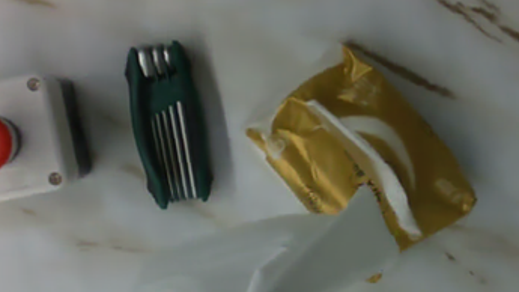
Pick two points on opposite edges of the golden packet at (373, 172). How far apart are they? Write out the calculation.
True size ≈ 12.3 cm
Edges: (298, 86), (427, 235)
Size in the image = sqrt((427 - 298)^2 + (235 - 86)^2) = 197 px
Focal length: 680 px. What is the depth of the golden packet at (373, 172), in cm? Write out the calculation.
Distance from the camera = focal length * true size / size in the image = 680 * 12.3 / 197 = 42.5 cm
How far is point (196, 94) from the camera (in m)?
0.465
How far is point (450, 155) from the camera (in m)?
0.443
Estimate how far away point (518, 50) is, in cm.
47.4
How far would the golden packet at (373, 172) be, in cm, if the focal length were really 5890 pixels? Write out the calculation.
Distance from the camera = focal length * true size / size in the image = 5890 * 12.3 / 197 = 367.8 cm
